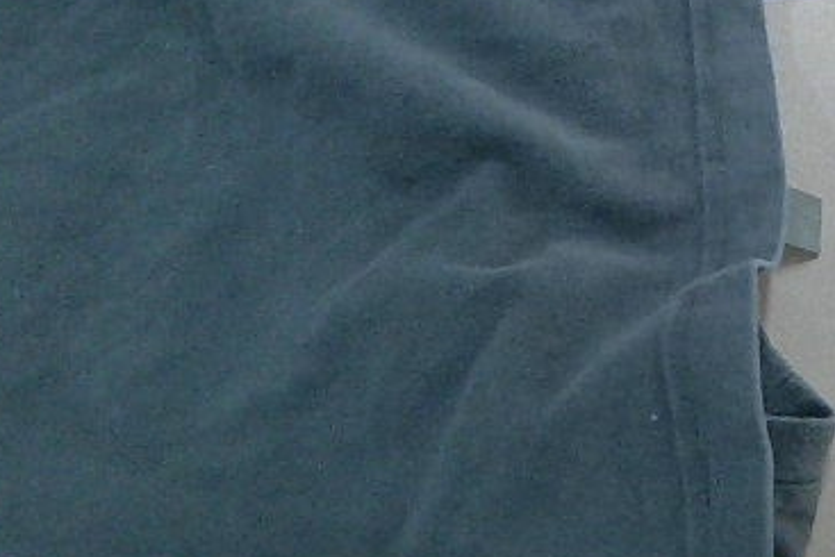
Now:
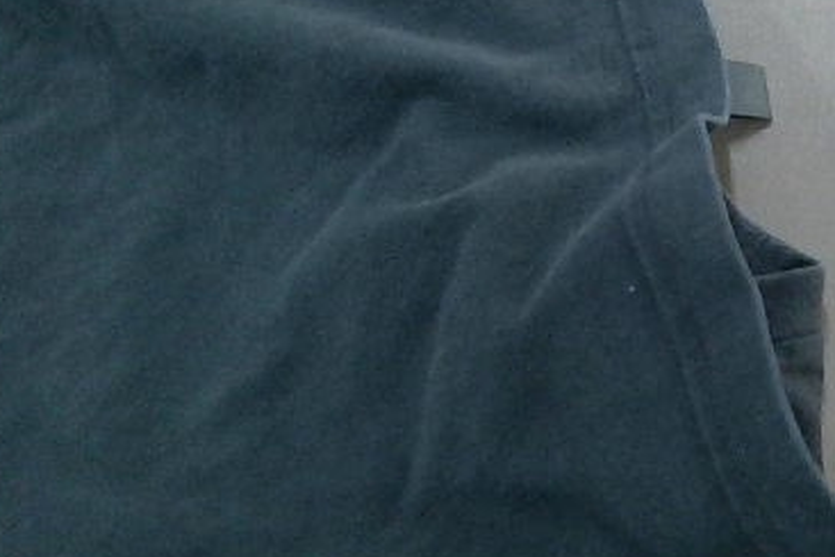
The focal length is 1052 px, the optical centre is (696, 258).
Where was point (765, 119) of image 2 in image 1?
[813, 252]
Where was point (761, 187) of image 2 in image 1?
[795, 317]
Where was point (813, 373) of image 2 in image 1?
[804, 519]
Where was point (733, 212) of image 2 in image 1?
[764, 347]
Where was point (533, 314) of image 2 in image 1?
[555, 410]
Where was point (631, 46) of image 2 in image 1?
[700, 155]
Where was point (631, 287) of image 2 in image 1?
[653, 413]
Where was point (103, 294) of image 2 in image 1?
[150, 272]
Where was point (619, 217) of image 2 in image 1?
[656, 341]
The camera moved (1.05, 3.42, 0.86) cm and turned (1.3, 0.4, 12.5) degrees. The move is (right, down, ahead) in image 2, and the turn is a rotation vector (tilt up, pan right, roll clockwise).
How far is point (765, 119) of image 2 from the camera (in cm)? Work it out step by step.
Match in image 1: (813, 252)
Lens distortion: small
Without the rotation = (813, 252) rotated by (-1.3, -0.4, -12.5) degrees = (804, 251)
Shift in y = 251 - 119 = 132 px
Pixels from centre = 251 - 258 = -7 px
Depth = (focal length * move down - pixels from centre * move ahead) / shift = (1052 * 3.42 - (-7) * 0.86) / 132 = (3597.84 - (-6.02)) / 132 = 3603.86 / 132 = 27.3 cm
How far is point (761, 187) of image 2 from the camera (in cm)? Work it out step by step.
Match in image 1: (795, 317)
Lens distortion: small
Without the rotation = (795, 317) rotated by (-1.3, -0.4, -12.5) degrees = (801, 319)
Shift in y = 319 - 187 = 132 px
Pixels from centre = 319 - 258 = 61 px
Depth = (focal length * move down - pixels from centre * move ahead) / shift = (1052 * 3.42 - 61 * 0.86) / 132 = (3597.84 - 52.46) / 132 = 3545.38 / 132 = 26.9 cm
